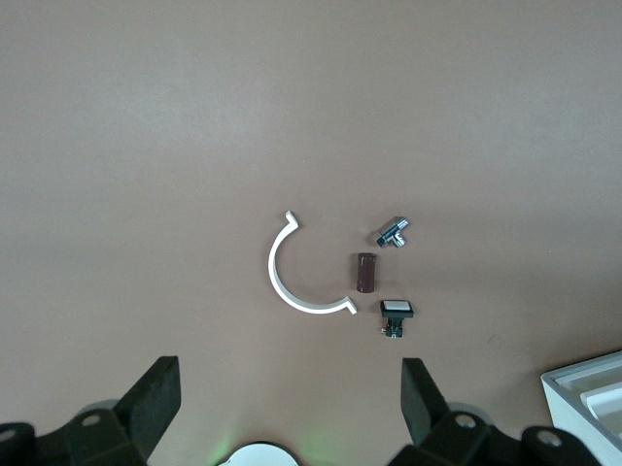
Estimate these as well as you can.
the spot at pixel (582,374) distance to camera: 0.632 m
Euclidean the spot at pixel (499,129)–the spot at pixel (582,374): 0.436 m
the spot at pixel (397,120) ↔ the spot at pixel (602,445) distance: 0.546 m
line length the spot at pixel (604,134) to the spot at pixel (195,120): 0.632 m
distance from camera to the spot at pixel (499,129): 0.576 m
